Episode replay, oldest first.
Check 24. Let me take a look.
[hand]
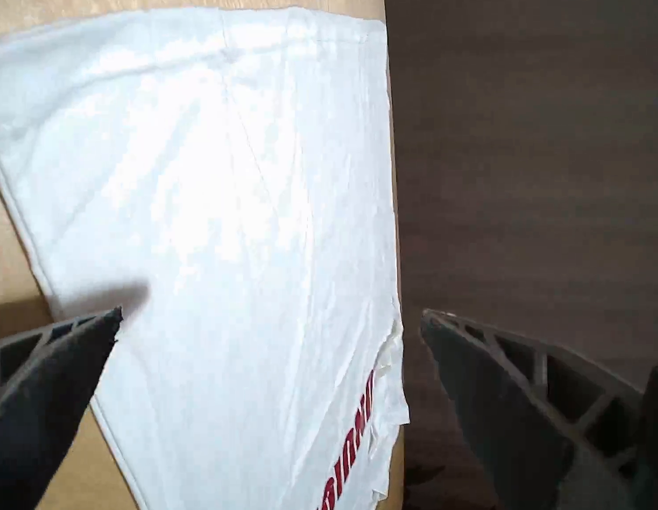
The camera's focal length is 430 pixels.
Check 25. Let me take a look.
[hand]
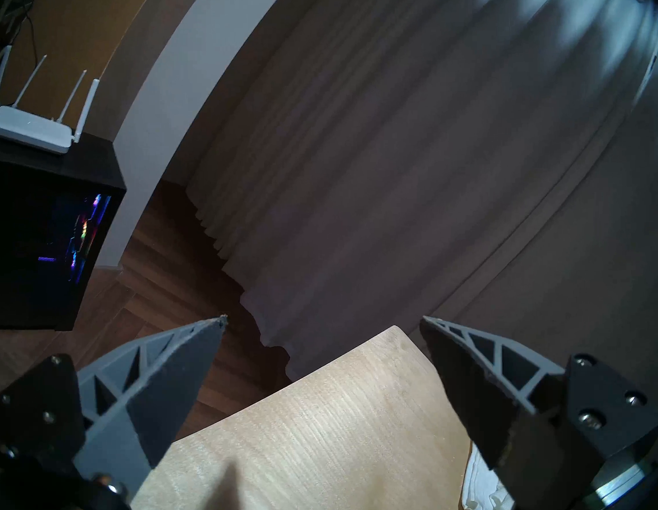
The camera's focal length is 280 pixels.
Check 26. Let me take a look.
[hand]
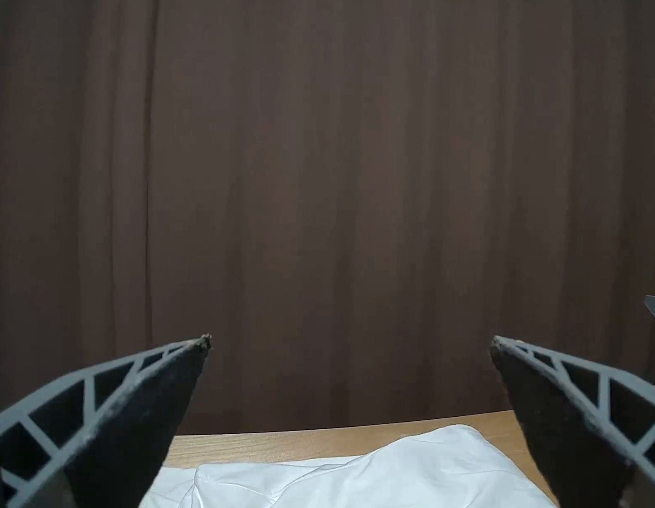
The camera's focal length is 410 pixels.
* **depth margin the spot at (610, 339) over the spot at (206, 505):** 78.9 cm
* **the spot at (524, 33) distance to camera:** 91.4 cm
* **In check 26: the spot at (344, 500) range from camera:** 31.6 cm
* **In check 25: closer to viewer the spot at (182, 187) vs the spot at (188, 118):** the spot at (188, 118)
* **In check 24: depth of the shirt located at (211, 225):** 21.1 cm
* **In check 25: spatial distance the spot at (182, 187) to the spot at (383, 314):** 171.0 cm
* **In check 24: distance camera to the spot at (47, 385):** 7.9 cm
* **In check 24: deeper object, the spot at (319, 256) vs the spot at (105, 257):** the spot at (319, 256)
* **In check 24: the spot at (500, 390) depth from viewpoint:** 8.4 cm
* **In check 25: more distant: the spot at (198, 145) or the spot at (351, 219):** the spot at (198, 145)
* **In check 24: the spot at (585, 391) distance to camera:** 7.6 cm
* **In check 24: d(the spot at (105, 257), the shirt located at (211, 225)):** 6.7 cm
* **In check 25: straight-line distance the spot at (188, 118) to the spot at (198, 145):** 108.2 cm
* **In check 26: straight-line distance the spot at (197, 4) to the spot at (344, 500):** 94.0 cm
